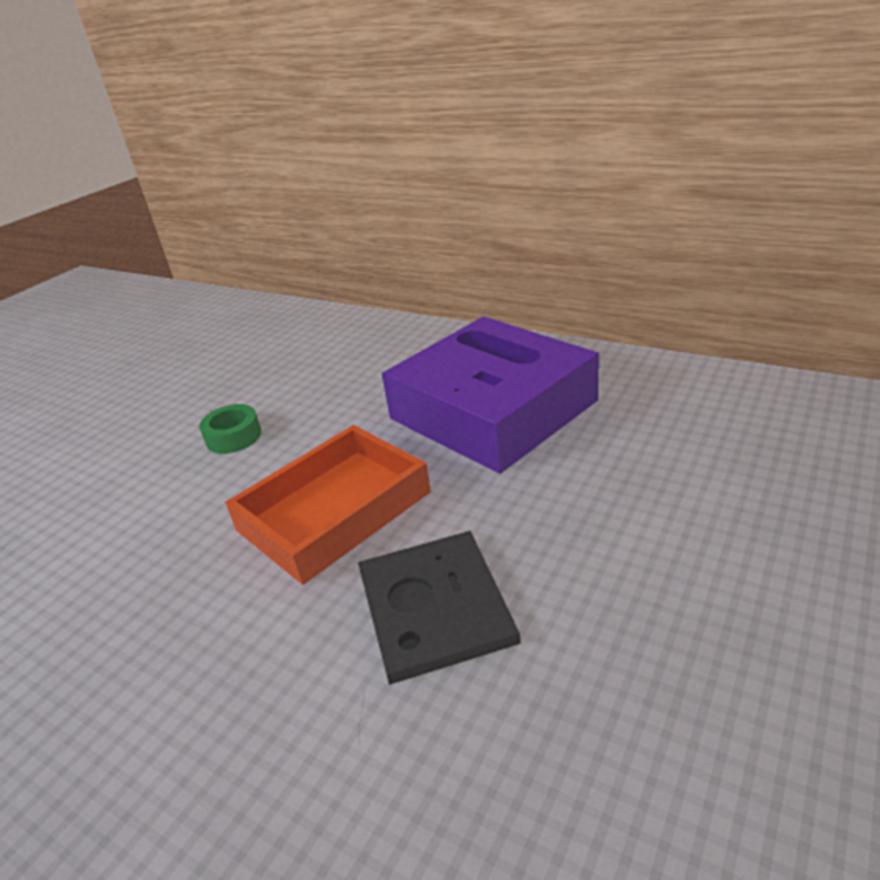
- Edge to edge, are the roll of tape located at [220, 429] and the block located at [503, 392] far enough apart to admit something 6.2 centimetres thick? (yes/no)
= Yes.
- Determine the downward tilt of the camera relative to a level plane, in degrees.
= 35
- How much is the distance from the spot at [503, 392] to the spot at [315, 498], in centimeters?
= 16.2
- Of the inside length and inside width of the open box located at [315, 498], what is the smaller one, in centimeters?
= 7.2
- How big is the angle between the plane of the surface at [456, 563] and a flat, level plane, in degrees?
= 0
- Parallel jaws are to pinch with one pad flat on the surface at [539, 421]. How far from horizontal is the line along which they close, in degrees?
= 0
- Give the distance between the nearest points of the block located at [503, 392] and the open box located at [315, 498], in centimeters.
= 4.6
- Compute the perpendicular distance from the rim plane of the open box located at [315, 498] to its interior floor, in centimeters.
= 2.2
